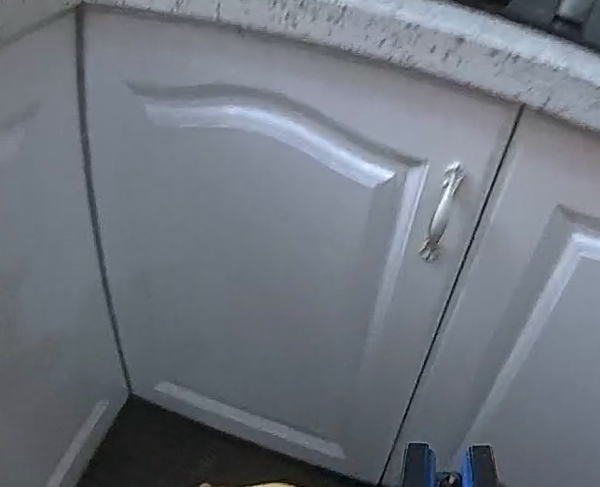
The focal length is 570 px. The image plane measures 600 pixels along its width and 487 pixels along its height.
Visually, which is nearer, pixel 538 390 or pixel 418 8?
pixel 418 8

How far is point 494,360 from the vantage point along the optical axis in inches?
24.02

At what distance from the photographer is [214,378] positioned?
82.7 centimetres

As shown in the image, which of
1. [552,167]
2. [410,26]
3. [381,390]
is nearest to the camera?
[410,26]

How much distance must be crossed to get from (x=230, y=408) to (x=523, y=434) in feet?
1.45

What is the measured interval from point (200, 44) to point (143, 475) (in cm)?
67.4

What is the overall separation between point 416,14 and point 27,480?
0.72 meters

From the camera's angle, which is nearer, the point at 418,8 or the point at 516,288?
the point at 418,8

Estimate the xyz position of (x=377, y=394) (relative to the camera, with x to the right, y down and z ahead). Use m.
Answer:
(0.097, 0.193, 0.715)

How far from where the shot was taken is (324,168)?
54.4 cm

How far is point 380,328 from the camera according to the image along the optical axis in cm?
64.0

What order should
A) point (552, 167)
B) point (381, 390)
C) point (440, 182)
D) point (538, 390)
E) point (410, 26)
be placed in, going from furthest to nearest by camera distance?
point (381, 390), point (538, 390), point (440, 182), point (552, 167), point (410, 26)

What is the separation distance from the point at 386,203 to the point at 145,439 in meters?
0.63

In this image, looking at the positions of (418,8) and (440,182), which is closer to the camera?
(418,8)

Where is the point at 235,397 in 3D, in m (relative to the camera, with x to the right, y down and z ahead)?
(-0.102, 0.225, 0.838)

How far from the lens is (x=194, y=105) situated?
1.833 ft

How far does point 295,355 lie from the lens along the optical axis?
2.378 ft

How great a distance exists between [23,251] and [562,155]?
555 mm

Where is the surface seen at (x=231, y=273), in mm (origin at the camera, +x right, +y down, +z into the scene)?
(-81, 33, 678)

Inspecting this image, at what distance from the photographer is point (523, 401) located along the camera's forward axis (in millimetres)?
629

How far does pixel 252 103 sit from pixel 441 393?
0.41 m

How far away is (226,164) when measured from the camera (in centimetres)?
58.6

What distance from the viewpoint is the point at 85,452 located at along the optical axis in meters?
0.82
